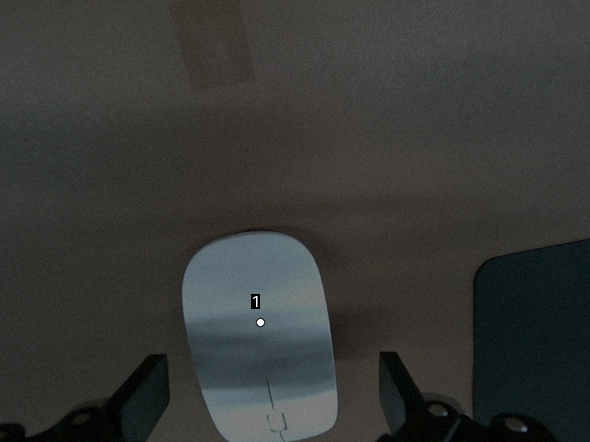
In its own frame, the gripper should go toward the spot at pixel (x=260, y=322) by 5 mm to the left and 22 mm up.
